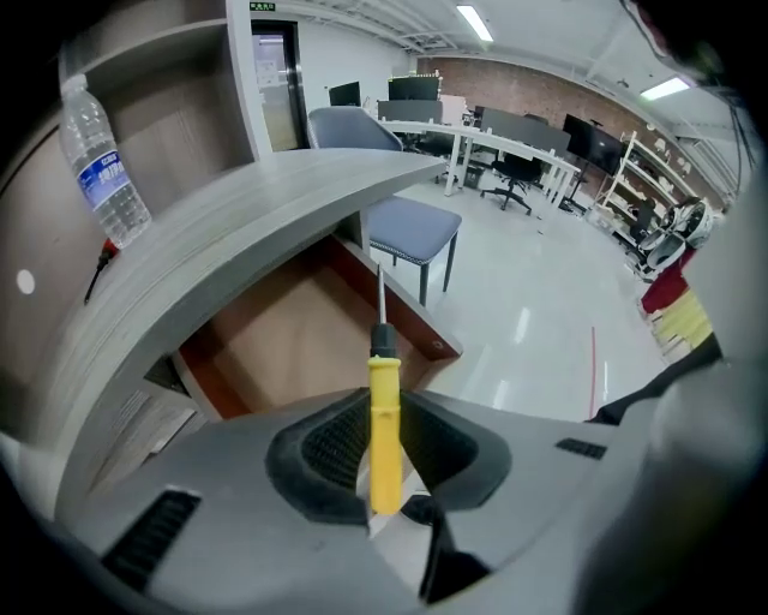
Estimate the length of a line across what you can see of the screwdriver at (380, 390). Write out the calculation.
Real size ≈ 1.8 cm
Edges: (370, 390), (400, 390)
Size in the image = 400 - 370 = 30 px
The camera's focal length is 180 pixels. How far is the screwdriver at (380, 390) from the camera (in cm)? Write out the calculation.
Distance from the camera = focal length · real size / size in the image = 180 · 1.8 / 30 = 10.8 cm
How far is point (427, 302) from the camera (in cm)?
97.5
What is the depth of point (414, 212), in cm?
70.1
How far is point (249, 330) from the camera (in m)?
0.172
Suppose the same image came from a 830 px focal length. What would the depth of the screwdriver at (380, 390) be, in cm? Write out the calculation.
Distance from the camera = focal length · real size / size in the image = 830 · 1.8 / 30 = 49.8 cm
